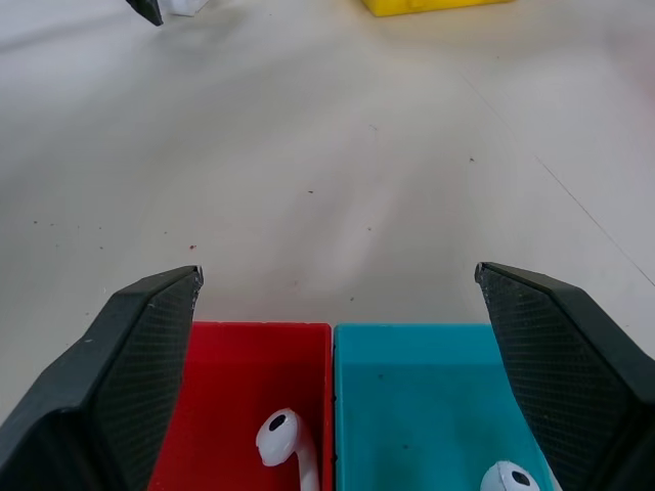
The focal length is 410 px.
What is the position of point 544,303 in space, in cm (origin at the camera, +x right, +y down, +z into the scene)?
(4.2, 1.1, 7.5)

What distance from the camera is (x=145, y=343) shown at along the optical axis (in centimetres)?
7.1

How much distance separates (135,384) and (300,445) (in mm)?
77

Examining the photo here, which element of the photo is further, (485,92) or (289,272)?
(485,92)

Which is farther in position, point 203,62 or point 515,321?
point 203,62

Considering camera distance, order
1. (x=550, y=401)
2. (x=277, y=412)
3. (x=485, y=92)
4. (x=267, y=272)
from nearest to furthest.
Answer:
1. (x=550, y=401)
2. (x=277, y=412)
3. (x=267, y=272)
4. (x=485, y=92)

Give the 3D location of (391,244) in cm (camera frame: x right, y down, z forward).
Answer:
(3.7, 0.0, 21.2)

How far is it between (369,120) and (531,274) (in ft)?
0.672

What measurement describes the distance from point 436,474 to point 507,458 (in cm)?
2.4

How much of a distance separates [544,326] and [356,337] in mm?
75

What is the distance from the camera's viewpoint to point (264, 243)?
0.211 m

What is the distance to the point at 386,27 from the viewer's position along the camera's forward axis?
0.354 metres

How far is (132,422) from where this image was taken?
0.214 feet

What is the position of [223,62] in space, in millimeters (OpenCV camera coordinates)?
(-77, -144, 315)

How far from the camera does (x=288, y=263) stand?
20.4 cm

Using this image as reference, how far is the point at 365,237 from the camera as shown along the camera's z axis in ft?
0.704

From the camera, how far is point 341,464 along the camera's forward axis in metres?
0.119

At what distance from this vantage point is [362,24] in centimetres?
35.7

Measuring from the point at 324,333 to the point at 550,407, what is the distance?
7.4 cm

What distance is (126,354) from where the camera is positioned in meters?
0.064

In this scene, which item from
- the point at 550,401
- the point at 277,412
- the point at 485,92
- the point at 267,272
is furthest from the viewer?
the point at 485,92

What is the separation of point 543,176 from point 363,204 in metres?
0.113

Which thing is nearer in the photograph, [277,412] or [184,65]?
[277,412]
